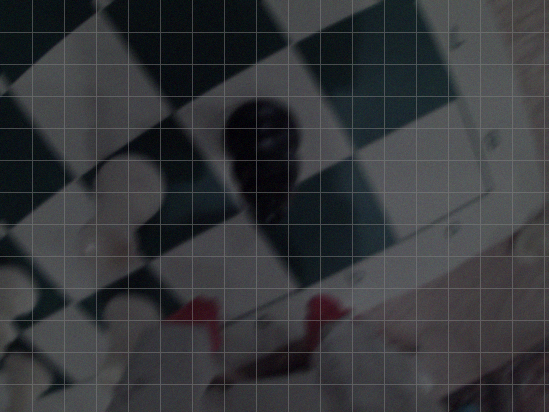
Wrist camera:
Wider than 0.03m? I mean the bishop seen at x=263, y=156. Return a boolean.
false
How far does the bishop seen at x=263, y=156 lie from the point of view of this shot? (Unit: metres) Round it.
0.11m
